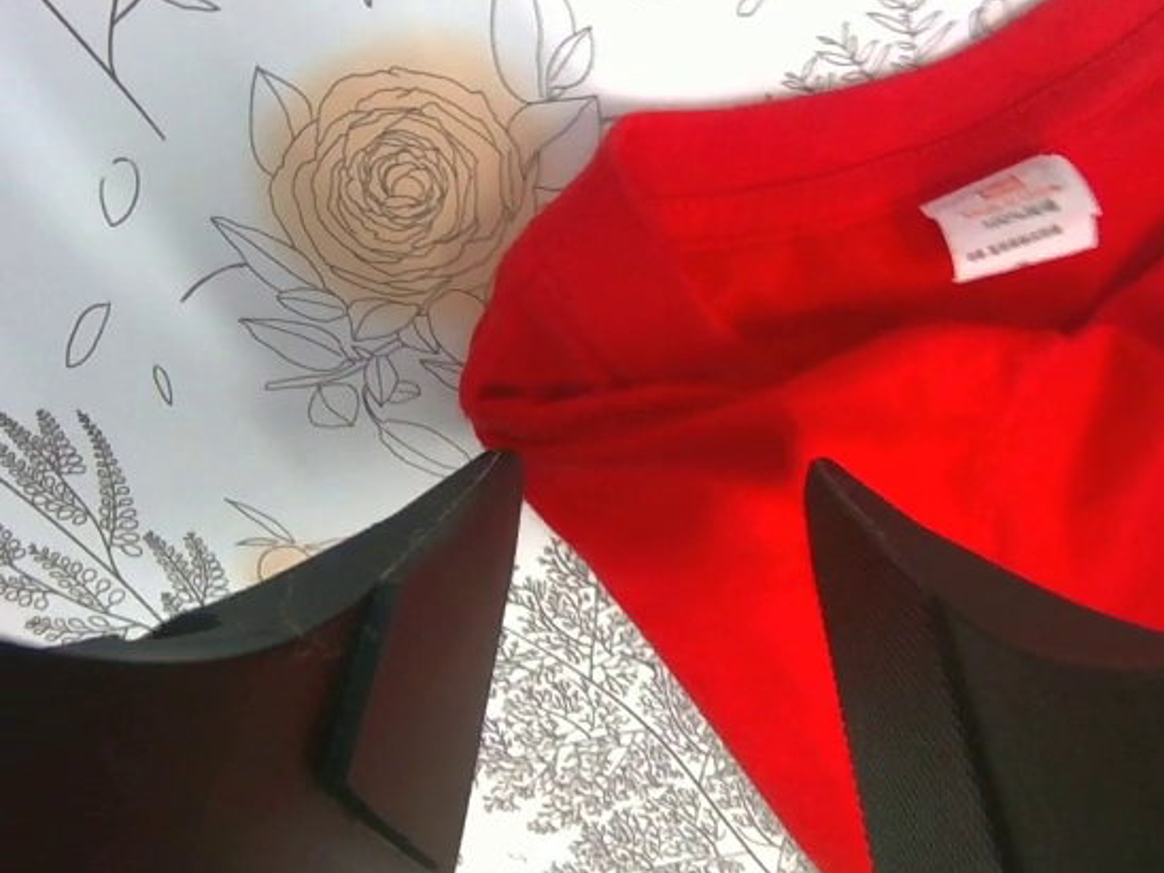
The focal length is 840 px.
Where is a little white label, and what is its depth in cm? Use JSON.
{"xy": [1016, 215], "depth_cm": 15.0}
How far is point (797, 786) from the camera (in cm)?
21.1
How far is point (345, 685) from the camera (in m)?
0.07
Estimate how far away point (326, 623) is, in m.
0.07
